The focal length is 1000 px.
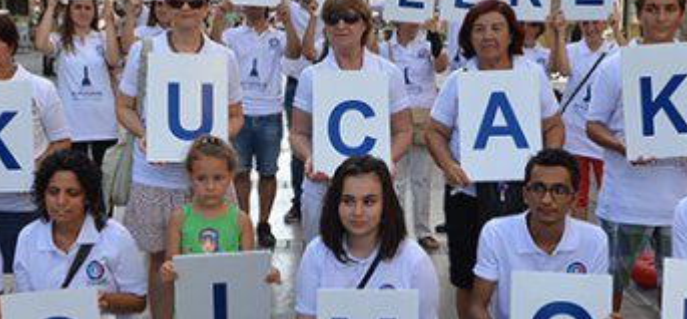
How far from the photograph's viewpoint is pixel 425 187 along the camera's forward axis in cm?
736

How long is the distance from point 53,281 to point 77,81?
2.33m

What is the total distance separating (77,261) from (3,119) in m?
1.07

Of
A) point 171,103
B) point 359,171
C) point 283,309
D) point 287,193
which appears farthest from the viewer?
point 287,193

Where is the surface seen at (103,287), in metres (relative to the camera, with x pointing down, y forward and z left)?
(0.50, 3.89, 0.93)

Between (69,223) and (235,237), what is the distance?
656mm

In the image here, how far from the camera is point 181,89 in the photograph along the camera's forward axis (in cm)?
448

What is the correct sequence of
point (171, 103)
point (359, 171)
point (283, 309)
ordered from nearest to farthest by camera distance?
point (359, 171), point (171, 103), point (283, 309)

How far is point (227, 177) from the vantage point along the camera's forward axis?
404 centimetres

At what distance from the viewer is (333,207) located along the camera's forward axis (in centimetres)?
366

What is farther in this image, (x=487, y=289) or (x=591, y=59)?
(x=591, y=59)

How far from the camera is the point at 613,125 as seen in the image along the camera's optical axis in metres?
4.70

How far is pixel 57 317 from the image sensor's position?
359 centimetres

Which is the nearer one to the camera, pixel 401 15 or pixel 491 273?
pixel 491 273

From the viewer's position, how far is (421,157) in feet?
24.8

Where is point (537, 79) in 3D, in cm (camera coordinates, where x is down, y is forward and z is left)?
(-36, 447, -86)

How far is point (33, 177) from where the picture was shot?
182 inches

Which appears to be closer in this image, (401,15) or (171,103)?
(171,103)

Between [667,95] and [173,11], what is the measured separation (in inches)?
88.5

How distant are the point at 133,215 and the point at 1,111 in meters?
0.77

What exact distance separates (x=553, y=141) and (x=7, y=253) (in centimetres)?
274

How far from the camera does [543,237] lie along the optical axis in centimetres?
383

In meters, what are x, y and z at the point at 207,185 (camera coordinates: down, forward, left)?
(0.10, 3.98, 0.54)
